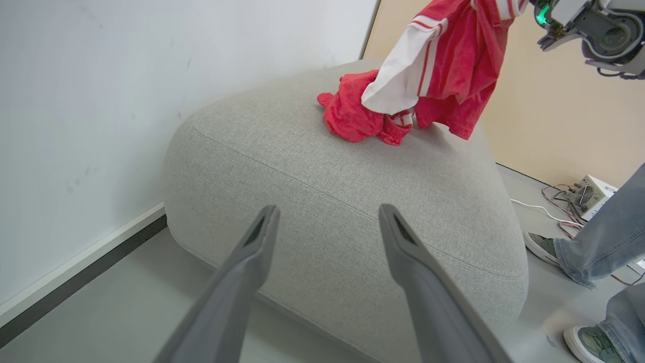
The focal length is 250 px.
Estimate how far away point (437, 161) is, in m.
0.37
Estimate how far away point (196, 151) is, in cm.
33.5
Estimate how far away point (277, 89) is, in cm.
45.6
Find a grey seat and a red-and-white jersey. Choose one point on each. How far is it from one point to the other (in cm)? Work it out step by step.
Grey seat: pixel (303, 152), depth: about 32.5 cm
Red-and-white jersey: pixel (444, 61), depth: about 30.9 cm
Offset across the image: about 21.3 cm
Depth offset = 32.5 - 30.9 = 1.6 cm
Total distance = sqrt(offset across the image^2 + depth offset^2) = sqrt(21.3^2 + 1.6^2) = 21.4 cm
